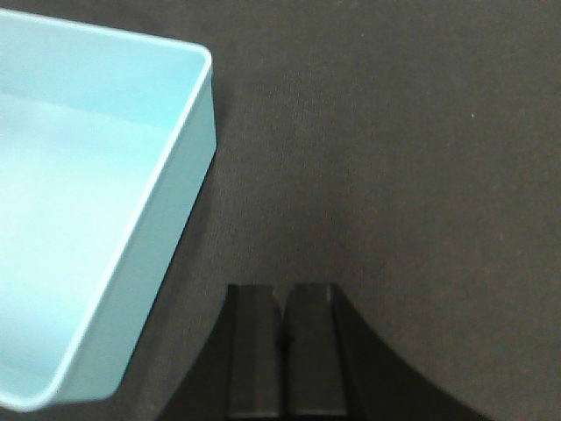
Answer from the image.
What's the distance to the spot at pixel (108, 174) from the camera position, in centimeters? 35.4cm
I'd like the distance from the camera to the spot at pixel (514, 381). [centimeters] 28.4cm
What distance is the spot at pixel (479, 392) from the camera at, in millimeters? 282mm
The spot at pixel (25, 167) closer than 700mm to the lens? yes
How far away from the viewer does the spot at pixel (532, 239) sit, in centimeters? 32.9cm
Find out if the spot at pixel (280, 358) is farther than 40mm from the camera yes
